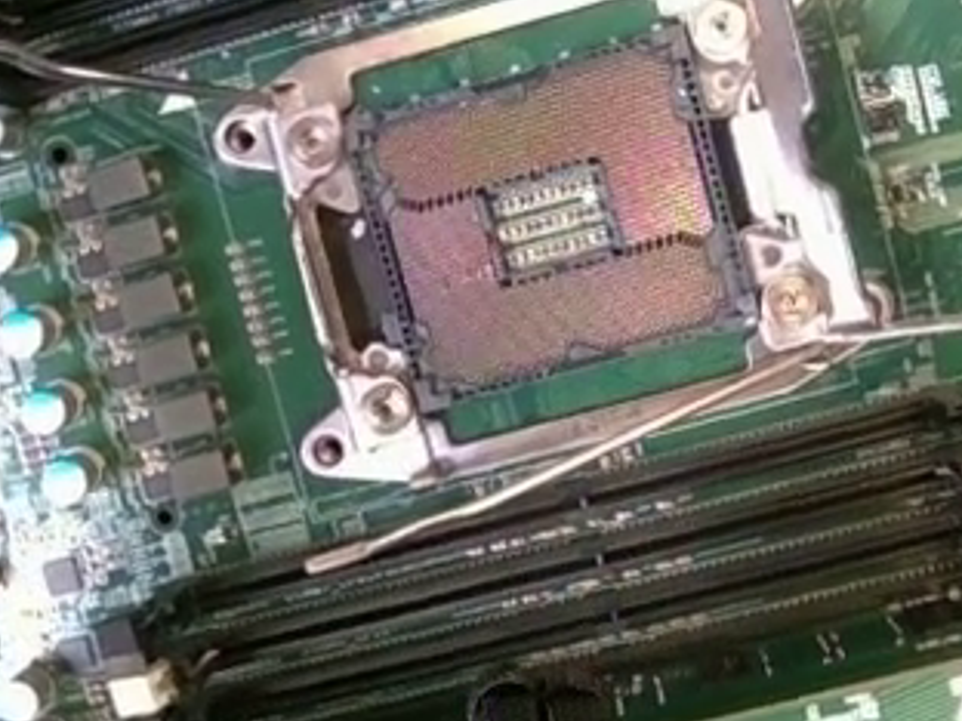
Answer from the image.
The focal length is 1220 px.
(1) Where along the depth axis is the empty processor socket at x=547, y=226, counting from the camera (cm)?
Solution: 20.5 cm or so.
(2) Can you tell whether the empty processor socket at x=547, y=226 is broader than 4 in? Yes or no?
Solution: No.
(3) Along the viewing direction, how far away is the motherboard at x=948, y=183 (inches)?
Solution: That's 7.9 in.
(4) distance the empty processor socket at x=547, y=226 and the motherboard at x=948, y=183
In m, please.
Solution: I'd say 0.067 m.
